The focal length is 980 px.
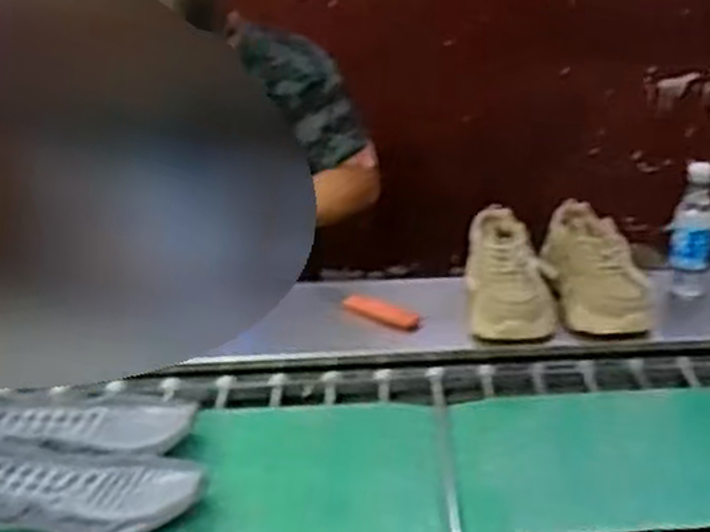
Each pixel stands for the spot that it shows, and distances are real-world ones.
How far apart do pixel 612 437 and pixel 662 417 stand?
3.19 inches

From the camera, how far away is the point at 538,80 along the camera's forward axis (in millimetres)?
2656

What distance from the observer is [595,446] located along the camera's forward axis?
1.141 m

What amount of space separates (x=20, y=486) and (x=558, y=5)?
1.965 m

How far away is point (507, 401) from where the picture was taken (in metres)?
1.259

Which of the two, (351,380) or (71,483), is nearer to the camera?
(71,483)

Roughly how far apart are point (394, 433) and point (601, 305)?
0.347 meters

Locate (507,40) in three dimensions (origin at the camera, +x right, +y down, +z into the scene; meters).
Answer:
(0.414, -0.614, 2.615)

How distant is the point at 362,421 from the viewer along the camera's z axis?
123.2 centimetres

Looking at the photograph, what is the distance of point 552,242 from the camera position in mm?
1455

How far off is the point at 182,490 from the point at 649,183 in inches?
76.77

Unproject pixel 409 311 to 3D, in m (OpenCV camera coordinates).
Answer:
(0.077, 0.063, 1.374)

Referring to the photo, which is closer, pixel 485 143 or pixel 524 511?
pixel 524 511

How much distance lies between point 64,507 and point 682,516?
2.098 feet

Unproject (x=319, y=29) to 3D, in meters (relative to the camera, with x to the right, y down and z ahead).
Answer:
(-0.092, -0.623, 2.594)

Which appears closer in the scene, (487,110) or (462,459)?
(462,459)

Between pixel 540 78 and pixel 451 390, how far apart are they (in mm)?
1568

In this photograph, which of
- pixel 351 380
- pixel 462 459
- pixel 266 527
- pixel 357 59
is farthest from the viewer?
pixel 357 59

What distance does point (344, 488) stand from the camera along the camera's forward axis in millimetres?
1103

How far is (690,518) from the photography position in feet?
3.337

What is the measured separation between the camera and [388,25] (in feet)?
8.521

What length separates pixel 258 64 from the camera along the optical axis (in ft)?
5.555

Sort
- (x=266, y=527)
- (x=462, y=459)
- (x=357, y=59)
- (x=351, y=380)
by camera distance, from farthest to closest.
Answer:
1. (x=357, y=59)
2. (x=351, y=380)
3. (x=462, y=459)
4. (x=266, y=527)
